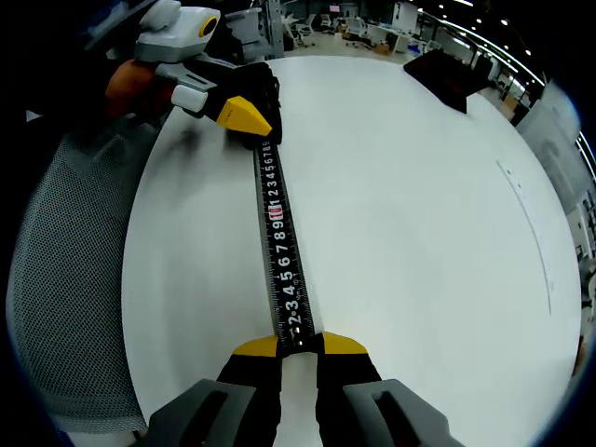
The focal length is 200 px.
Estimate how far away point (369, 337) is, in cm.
12.4
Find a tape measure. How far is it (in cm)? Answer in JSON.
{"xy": [291, 306], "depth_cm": 11.2}
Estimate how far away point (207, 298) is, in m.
0.136
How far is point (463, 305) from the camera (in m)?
0.127
